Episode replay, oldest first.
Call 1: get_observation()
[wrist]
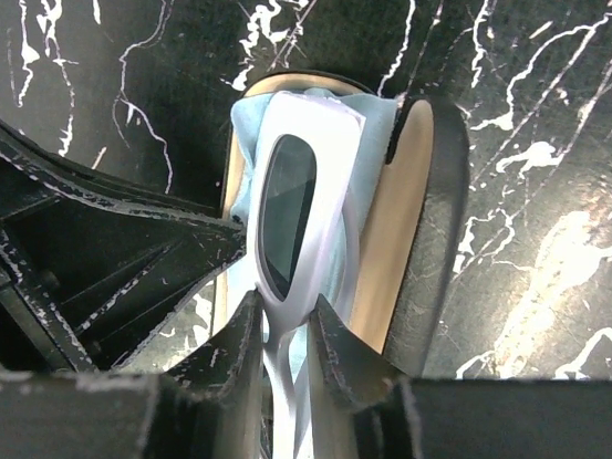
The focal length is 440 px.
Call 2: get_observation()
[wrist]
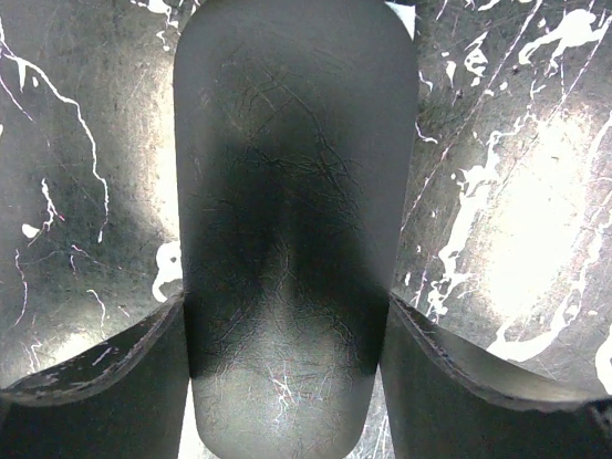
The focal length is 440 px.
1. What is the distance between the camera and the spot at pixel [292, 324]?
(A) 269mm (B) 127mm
(B)
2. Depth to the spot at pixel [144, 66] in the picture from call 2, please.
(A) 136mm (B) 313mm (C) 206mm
(A)
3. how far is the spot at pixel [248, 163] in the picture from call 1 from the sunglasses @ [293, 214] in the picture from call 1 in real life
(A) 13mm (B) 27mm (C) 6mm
(B)
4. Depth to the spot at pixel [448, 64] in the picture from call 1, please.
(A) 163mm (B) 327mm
(A)
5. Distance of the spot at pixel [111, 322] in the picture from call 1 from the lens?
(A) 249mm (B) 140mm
(B)
